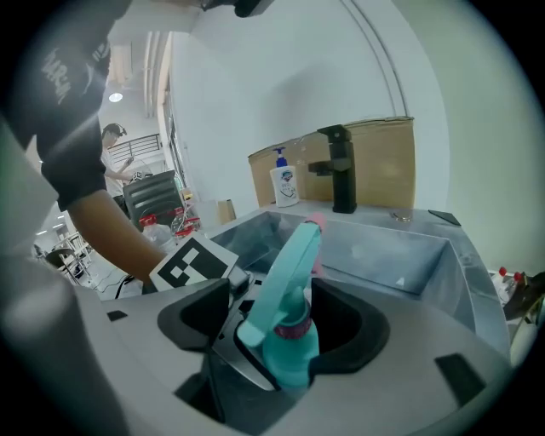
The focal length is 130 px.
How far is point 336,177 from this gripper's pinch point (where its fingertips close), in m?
0.242

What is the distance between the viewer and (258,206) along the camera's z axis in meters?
0.704

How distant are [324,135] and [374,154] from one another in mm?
145

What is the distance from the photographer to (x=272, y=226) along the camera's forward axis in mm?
400

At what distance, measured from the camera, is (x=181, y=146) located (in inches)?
59.12

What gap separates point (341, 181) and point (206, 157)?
3.676ft

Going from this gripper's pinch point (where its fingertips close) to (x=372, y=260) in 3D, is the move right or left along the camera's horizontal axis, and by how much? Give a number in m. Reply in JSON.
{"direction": "right", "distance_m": 0.208}

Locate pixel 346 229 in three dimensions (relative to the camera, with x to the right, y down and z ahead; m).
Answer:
(0.150, 0.027, 0.229)

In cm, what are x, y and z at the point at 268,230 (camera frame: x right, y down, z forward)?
(-0.4, 4.6, 40.4)

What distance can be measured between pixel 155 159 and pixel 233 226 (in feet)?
19.709

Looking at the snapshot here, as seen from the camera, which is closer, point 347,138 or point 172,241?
point 347,138

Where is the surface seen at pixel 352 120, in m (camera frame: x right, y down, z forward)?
(0.219, -0.252, 0.257)

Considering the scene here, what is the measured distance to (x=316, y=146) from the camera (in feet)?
1.118

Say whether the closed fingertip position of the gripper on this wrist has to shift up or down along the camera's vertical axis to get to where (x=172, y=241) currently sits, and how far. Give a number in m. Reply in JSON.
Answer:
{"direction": "down", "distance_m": 0.145}

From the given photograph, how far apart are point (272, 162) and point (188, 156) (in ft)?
4.878

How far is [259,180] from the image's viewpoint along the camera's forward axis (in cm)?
60.1

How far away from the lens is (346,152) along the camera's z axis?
0.689ft

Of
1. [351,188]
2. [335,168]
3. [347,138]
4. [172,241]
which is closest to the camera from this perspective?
[335,168]

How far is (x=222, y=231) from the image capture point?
12.61 inches

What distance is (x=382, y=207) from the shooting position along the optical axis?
24.8 centimetres

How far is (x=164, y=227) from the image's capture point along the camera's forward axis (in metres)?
0.839

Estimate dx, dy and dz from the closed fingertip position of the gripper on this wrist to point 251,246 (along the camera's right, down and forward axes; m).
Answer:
(-0.047, 0.039, 0.268)

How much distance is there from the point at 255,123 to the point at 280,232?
485 millimetres

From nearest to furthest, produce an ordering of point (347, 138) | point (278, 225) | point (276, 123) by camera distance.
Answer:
point (347, 138)
point (278, 225)
point (276, 123)

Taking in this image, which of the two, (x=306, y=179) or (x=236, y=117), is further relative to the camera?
(x=236, y=117)

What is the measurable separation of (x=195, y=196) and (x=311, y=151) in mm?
1866

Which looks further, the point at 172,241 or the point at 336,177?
the point at 172,241
